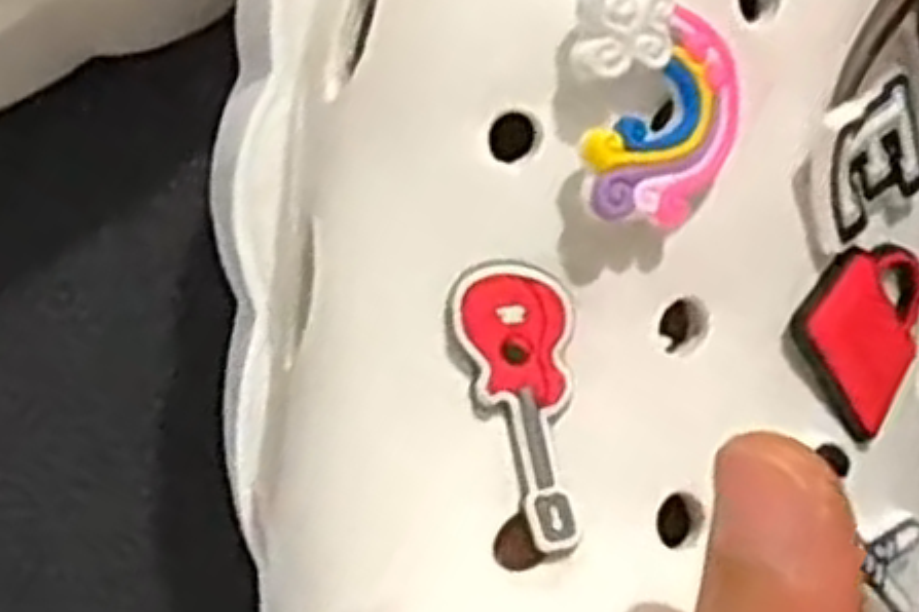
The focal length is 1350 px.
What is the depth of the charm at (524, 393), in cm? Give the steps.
Opposite edges: (531, 269), (540, 559)
Actual size ≈ 3.6 cm
Apparent size = √((540 - 531)² + (559 - 269)²) = 290 px
Distance = focal length · actual size / apparent size = 1350 · 3.6 / 290 = 16.8 cm
